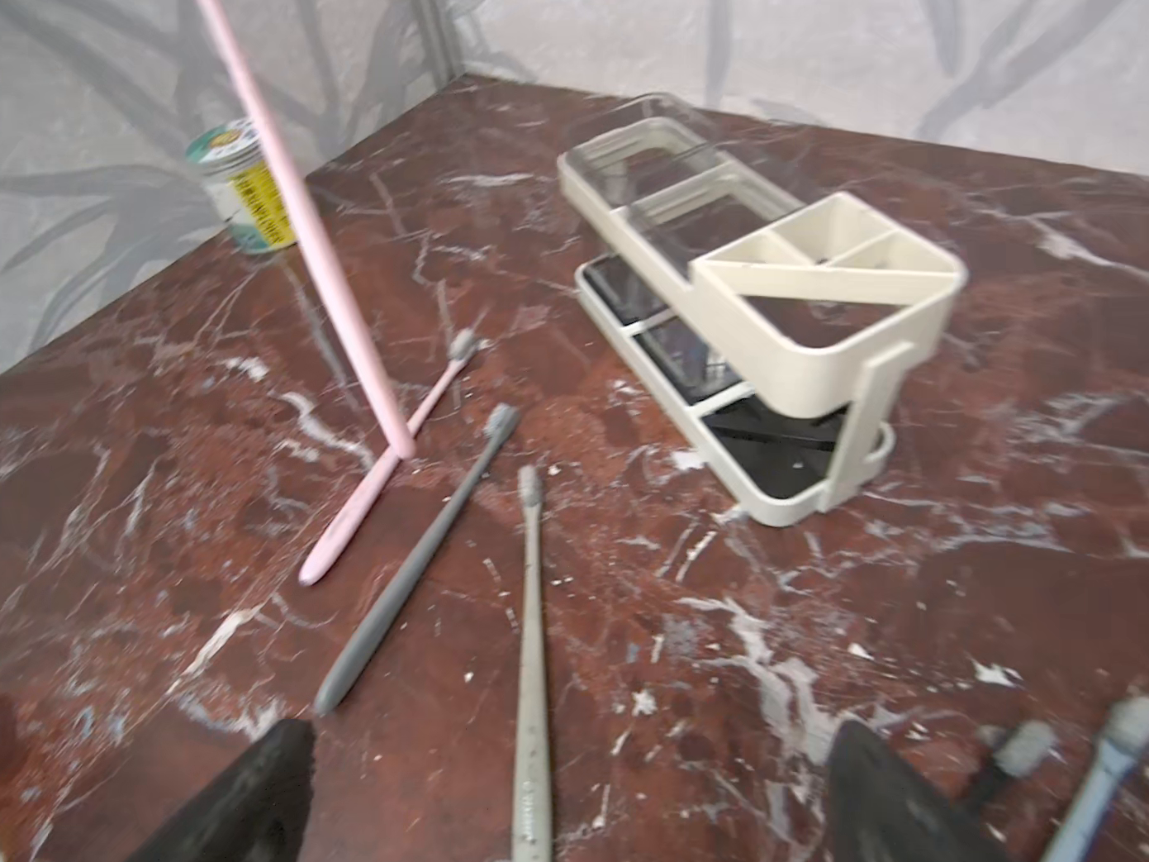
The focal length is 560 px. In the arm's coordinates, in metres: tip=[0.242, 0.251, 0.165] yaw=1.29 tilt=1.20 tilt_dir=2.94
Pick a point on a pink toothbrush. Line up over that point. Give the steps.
Pink toothbrush: at (327, 550)
Where the gripper would land: (639, 861)
Offset right in the picture ≈ -0.161 m
Offset up in the picture ≈ 0.130 m
Picture right, in the arm's axes = (cos(yaw), sin(yaw)) = (cos(1.29), sin(1.29)) = (0.277, 0.961)
Picture up, in the arm's axes = (-sin(yaw), cos(yaw)) = (-0.961, 0.277)
Move = offset right × picture right + offset up × picture up = -0.161 × (0.277, 0.961) + 0.130 × (-0.961, 0.277) = (-0.170, -0.119) m
Goal = tip + move = (0.242, 0.251) + (-0.170, -0.119) = (0.072, 0.132) m
Length of the move = √((-0.170)² + (-0.119)²) = 0.208 m
Lined up to begin with (within 0.02 m)? 0.208 ≥ 0.02, so no
